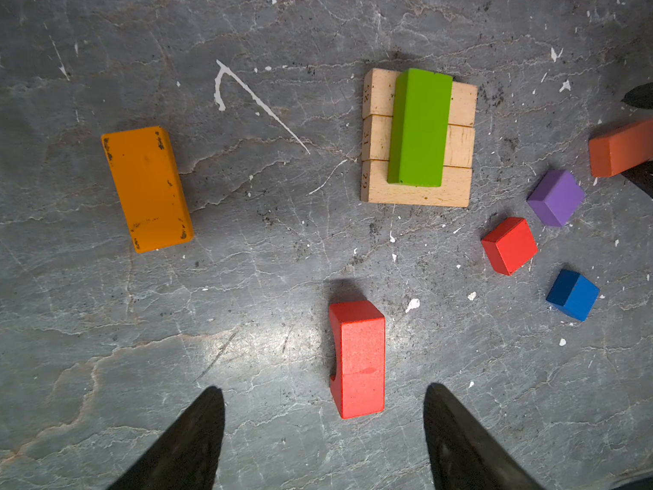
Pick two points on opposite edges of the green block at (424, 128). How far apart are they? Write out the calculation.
Real size ≈ 3.2 cm
Endpoints: (392, 125), (446, 130)
Apparent size = √((446 - 392)² + (130 - 125)²) = 54 px
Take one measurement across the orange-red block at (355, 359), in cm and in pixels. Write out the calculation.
Real size ≈ 3.2 cm
Endpoints: (336, 360), (385, 359)
Apparent size = √((385 - 336)² + (360 - 359)²) = 49 px
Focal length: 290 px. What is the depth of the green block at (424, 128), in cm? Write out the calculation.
Depth = focal length × real size / apparent size = 290 × 3.2 / 54 = 17.2 cm
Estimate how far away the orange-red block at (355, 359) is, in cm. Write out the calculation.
Depth = focal length × real size / apparent size = 290 × 3.2 / 49 = 18.9 cm
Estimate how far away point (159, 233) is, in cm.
15.6
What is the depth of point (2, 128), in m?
0.145
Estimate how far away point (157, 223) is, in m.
0.155
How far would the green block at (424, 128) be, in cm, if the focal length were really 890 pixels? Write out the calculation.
Depth = focal length × real size / apparent size = 890 × 3.2 / 54 = 52.7 cm
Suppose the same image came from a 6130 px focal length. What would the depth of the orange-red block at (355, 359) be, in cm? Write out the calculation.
Depth = focal length × real size / apparent size = 6130 × 3.2 / 49 = 400.3 cm
